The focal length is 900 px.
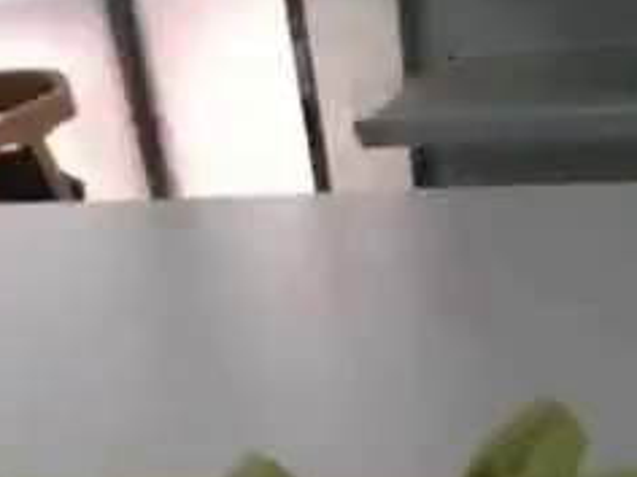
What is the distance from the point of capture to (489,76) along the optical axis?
1.361 m

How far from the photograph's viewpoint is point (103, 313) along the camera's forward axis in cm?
50.2

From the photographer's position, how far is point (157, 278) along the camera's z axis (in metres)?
0.542

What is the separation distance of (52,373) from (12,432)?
0.172ft

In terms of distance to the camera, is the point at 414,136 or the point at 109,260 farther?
the point at 414,136

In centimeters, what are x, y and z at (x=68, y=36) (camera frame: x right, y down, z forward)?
(-52.2, -42.5, 209.4)

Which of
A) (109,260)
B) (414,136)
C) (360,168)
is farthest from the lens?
(360,168)

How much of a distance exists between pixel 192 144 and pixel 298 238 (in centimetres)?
150.6

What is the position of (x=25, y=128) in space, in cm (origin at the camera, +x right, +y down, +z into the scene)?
(-51.8, -19.2, 175.1)

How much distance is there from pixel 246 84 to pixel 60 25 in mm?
448

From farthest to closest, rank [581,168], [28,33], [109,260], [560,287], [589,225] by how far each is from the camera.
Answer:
1. [28,33]
2. [581,168]
3. [109,260]
4. [589,225]
5. [560,287]

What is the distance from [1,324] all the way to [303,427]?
9.28 inches

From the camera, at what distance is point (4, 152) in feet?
5.880

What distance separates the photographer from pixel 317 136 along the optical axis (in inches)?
45.14

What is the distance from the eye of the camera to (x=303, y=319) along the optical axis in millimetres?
453

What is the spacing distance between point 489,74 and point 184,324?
0.993 meters

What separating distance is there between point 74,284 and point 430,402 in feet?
0.938

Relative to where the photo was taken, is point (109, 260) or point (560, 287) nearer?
point (560, 287)

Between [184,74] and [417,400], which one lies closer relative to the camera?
[417,400]

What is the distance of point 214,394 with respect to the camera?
0.389m

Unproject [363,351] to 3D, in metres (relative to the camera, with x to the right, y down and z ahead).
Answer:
(0.021, 0.051, 0.403)

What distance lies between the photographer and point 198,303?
497 millimetres

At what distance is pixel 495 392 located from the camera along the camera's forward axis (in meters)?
0.348
